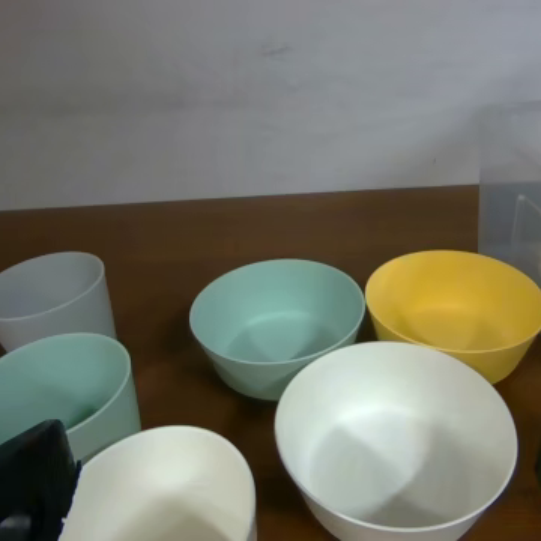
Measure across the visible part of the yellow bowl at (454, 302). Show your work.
Actual size ≈ 11.6 cm
Edges: (373, 274), (533, 336)
Apparent size = √((533 − 373)² + (336 − 274)²) = 172 px
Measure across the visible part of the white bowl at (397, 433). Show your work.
Actual size ≈ 11.3 cm
Edges: (277, 441), (516, 441)
Apparent size = 516 − 277 = 239 px
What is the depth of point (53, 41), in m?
0.534
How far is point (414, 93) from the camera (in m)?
0.556
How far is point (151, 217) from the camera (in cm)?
59.1
